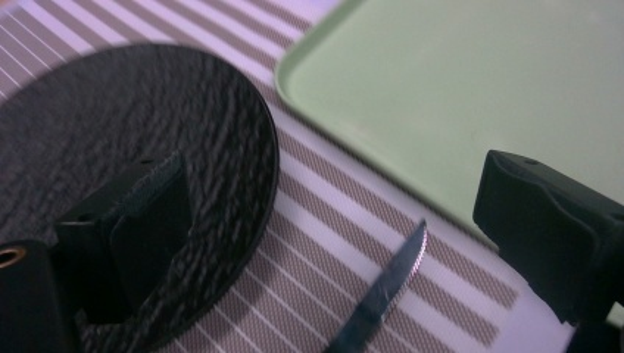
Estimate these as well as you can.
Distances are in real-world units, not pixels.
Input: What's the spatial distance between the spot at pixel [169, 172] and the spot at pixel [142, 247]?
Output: 2.1 cm.
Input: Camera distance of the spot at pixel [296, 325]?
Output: 16.8 cm.
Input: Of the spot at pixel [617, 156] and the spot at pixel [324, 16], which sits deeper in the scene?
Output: The spot at pixel [324, 16].
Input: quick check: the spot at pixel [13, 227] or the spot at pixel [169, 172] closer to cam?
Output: The spot at pixel [169, 172].
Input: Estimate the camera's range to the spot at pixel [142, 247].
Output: 7.3 cm.
